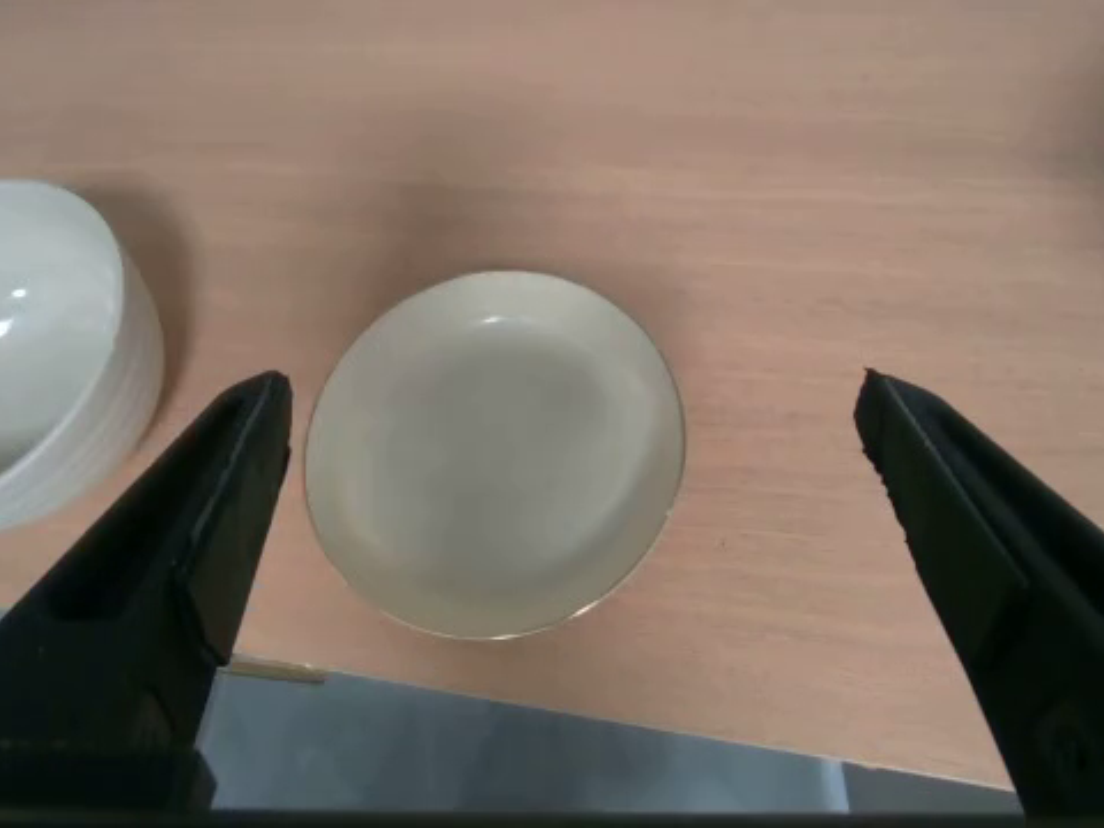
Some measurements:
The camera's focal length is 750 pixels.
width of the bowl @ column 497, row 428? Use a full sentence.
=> Measured across, the bowl @ column 497, row 428 comes to 15 centimeters.
